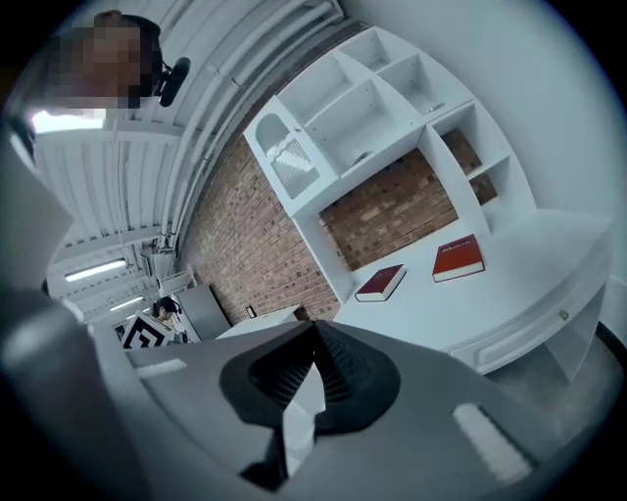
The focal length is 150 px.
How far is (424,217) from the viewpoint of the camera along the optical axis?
0.695 m

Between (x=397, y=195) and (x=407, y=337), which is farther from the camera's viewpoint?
(x=397, y=195)

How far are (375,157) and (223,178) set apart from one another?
1.555 m

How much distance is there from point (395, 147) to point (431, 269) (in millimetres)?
514

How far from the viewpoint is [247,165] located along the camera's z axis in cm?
118.3

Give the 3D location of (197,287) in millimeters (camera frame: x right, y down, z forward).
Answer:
(-1797, 619, 1875)

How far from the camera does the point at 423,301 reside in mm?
370

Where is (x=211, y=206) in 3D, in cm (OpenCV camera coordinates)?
(-129.9, -50.0, 160.0)

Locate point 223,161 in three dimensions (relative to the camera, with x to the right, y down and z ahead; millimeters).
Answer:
(-992, -927, 1334)

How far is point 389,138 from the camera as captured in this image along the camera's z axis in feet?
2.044

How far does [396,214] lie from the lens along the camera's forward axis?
76.5 centimetres

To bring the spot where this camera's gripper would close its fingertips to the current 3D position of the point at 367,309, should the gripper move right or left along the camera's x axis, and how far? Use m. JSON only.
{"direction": "right", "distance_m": 0.211}

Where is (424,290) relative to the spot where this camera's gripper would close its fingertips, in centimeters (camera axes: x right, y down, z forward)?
(37.2, 9.2, 31.0)

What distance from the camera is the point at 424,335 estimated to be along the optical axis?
0.264 metres

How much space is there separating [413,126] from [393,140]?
103mm

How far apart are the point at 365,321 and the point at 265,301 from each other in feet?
4.109

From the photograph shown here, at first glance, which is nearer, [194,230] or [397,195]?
[397,195]

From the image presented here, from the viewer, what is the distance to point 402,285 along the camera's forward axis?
0.543m

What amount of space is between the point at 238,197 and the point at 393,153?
1.339 meters

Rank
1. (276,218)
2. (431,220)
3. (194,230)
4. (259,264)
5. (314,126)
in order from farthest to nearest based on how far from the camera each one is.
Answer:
(194,230), (259,264), (276,218), (431,220), (314,126)

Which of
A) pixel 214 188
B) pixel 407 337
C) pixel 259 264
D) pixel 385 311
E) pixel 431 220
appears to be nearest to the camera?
pixel 407 337

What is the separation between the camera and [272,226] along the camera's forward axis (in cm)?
118.9

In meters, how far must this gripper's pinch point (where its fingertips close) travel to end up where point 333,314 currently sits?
1.122

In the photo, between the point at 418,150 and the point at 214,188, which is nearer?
the point at 418,150

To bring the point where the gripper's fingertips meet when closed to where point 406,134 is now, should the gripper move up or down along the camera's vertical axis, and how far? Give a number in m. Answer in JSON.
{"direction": "up", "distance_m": 0.471}

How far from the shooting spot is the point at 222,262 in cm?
171.4

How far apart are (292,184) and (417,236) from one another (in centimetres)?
72.7
